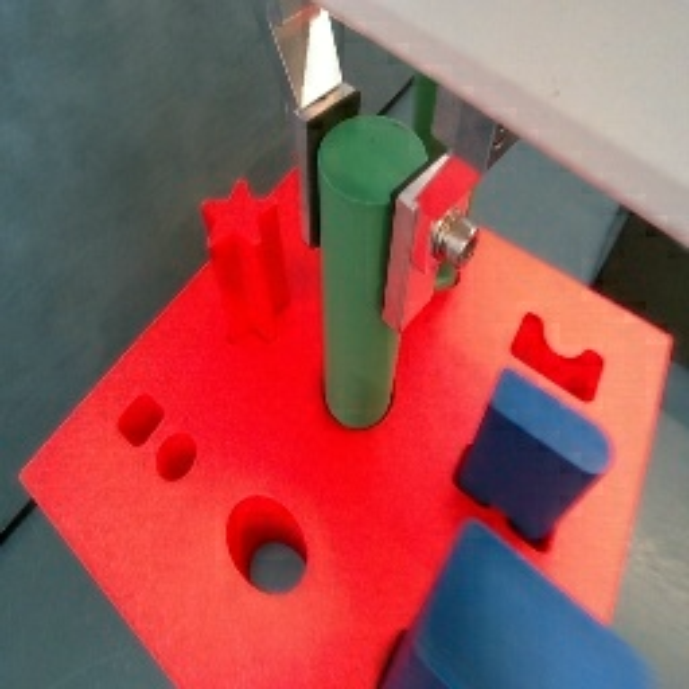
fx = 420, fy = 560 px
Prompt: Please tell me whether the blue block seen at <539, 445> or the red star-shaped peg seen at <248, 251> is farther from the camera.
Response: red star-shaped peg

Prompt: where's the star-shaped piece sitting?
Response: In the red board, left of the gripped peg.

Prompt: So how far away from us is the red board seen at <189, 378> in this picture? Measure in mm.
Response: 212

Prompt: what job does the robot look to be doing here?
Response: It seems to be inserting a peg into, or removing it from, a matching hole in a board.

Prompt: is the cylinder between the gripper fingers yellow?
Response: No, it's green.

